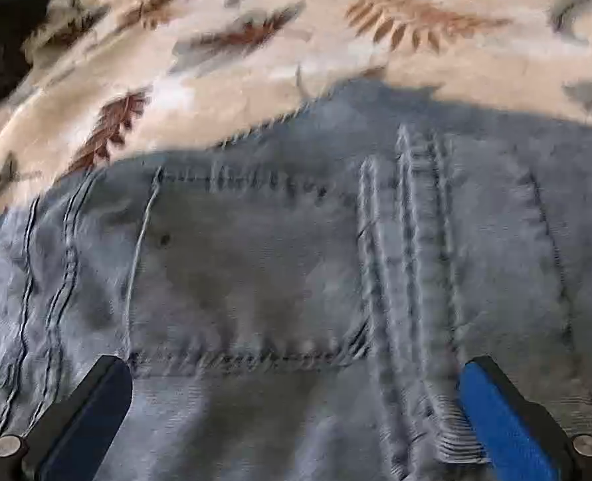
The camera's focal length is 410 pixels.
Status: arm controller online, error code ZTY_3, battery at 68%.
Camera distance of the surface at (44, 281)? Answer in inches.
7.3 inches
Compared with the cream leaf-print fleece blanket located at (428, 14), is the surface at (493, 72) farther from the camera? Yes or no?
no
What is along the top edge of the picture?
Cream fabric with a leaf print
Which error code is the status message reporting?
ZTY_3
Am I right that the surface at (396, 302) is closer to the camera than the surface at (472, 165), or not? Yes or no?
yes
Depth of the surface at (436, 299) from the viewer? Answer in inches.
5.8 inches
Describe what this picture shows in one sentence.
A grey garment with visible stitched seams lies on a cream fabric with a leaf pattern, with two gripper fingers reaching in from the bottom corners.
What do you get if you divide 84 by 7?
84 divided by 7 is 12.
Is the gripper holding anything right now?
The gripper's fingers are apart and it doesn't appear to be gripping anything, though the right finger is close to or touching the grey cloth.
